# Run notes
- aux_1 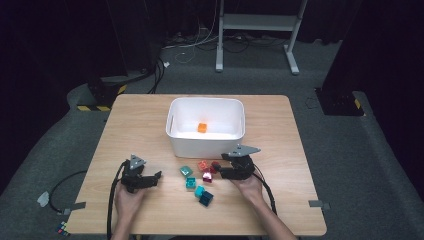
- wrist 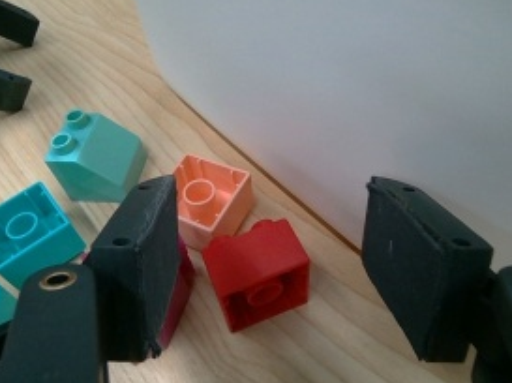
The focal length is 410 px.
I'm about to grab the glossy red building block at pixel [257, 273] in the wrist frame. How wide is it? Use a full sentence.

The physical width of the glossy red building block at pixel [257, 273] in the wrist frame comes out to 1.2 in.

